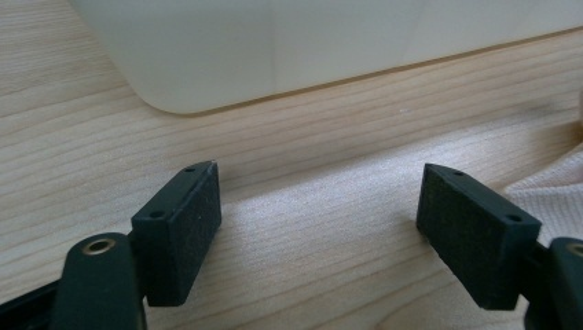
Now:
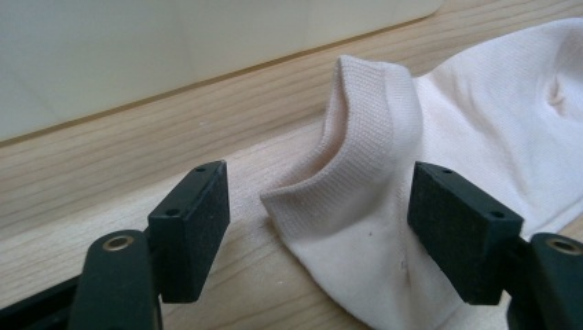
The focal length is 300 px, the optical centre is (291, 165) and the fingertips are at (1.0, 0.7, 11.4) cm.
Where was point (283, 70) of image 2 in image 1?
[478, 64]
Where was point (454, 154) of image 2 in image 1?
out of view
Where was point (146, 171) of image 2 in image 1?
[354, 152]
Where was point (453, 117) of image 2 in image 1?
out of view
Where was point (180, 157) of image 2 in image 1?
[387, 142]
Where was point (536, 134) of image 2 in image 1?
out of view
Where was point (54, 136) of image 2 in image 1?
[260, 108]
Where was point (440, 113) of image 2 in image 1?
out of view
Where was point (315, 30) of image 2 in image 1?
[529, 23]
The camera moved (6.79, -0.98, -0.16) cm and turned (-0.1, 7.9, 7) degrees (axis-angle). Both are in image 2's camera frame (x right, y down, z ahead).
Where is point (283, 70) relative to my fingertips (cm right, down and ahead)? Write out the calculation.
Match in image 1: (478, 64)
Lens distortion: small
Corrected for the turn = (478, 64) rotated by (0.1, -7.9, -7) degrees = (413, 52)
Disparity in x = 413 - 283 = 130 px
Pixels from centre = 413 - 291 = 122 px
Depth = (focal length × move right - pixels from centre × move ahead) / disparity = (300 × 6.79 - 122 × (-0.16)) / 130 = (2037 - (-19.52)) / 130 = 2056.52 / 130 = 15.8 cm
Right of the camera = (x - centre x) × depth / focal length = (283 - 291) × 15.8 / 300 = -0.4 cm
Down from the camera = (y - centre y) × depth / focal length = (70 - 165) × 15.8 / 300 = -5.0 cm
From the fingertips = (right, down, depth) - fingertips = (-0.4, -5.0, 15.8) - (1.0, 0.7, 11.4) = (-1.4, -5.7, 4.4) cm
Between the fingers? no
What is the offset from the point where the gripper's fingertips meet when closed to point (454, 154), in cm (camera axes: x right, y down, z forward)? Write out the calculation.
Match in image 1: out of view, so can't triangulate
Depth by eye ≈ 11.7 cm
Right of the camera = (x - centre x) × depth / focal length = (454 - 291) × 11.7 / 300 = 6.4 cm
Down from the camera = (y - centre y) × depth / focal length = (154 - 165) × 11.7 / 300 = -0.4 cm
From the fingertips = (right, down, depth) - fingertips = (6.4, -0.4, 11.7) - (1.0, 0.7, 11.4) = (5.4, -1.1, 0.3) cm
Between the fingers? no
